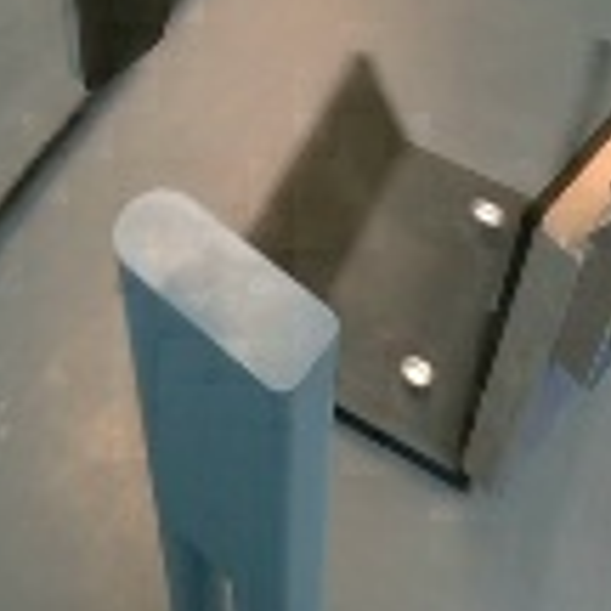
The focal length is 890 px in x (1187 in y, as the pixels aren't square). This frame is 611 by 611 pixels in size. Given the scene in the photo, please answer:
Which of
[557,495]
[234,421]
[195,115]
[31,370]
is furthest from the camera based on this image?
[195,115]

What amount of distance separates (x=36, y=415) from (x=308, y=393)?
0.668 feet

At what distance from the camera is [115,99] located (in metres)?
0.447

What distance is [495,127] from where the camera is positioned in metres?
0.442

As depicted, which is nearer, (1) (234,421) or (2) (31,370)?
(1) (234,421)

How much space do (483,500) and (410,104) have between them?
0.173 metres

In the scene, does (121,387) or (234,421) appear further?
(121,387)

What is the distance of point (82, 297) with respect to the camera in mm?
381

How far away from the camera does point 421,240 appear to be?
393mm

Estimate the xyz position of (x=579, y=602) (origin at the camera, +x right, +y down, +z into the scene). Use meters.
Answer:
(0.096, 0.079, 0.316)

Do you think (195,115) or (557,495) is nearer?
(557,495)

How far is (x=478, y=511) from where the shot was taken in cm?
33.3

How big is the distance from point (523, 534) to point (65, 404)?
0.596 feet

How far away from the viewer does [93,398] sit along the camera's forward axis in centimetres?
35.3

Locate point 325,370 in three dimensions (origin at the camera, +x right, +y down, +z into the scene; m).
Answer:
(0.004, 0.010, 0.180)

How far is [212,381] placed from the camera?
18.5 cm

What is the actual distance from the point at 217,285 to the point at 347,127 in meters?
0.221

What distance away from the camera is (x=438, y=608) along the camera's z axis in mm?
312

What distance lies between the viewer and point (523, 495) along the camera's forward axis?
0.337 meters

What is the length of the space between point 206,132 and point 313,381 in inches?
10.75

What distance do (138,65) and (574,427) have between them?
0.254 m

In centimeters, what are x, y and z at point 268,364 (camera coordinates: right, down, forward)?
(-0.7, 0.9, 17.3)

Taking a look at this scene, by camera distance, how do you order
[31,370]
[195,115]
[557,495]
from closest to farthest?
[557,495], [31,370], [195,115]
